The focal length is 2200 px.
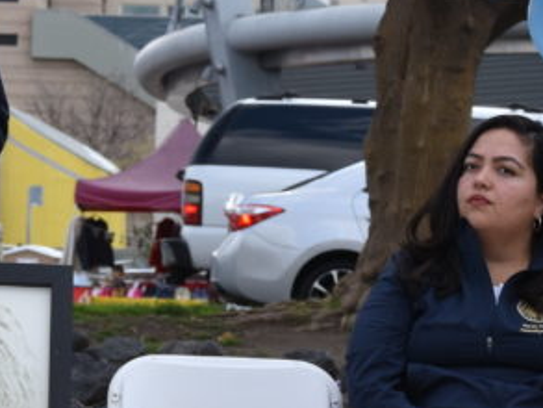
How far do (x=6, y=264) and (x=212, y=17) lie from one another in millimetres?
25669

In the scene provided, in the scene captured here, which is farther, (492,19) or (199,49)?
(199,49)

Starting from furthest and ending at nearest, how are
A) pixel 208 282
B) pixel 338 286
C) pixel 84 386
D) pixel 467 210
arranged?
pixel 208 282, pixel 338 286, pixel 84 386, pixel 467 210

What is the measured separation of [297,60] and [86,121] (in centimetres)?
4419

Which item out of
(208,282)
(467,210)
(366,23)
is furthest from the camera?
(366,23)

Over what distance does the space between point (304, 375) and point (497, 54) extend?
72.9 feet

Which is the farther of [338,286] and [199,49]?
[199,49]

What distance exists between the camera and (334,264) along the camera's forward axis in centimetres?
1510

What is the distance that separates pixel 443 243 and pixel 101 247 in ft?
59.4

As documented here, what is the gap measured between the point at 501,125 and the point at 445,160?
5.46 metres

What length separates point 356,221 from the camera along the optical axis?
14891 mm

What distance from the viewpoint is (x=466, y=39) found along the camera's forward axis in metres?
10.8

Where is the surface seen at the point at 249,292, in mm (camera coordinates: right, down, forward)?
(-155, 612, 15301)

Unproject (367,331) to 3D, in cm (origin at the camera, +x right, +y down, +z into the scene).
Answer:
(22, 29, 503)

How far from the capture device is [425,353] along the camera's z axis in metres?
5.00

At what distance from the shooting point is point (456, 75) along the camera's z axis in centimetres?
1080

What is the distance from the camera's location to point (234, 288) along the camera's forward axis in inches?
608

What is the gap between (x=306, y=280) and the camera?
598 inches

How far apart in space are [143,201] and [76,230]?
4467 mm

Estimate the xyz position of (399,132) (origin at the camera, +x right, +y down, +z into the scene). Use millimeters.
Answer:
(637, -355, 11017)

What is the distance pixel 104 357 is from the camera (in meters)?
9.62

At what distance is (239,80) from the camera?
29651 millimetres

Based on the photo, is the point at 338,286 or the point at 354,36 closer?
the point at 338,286
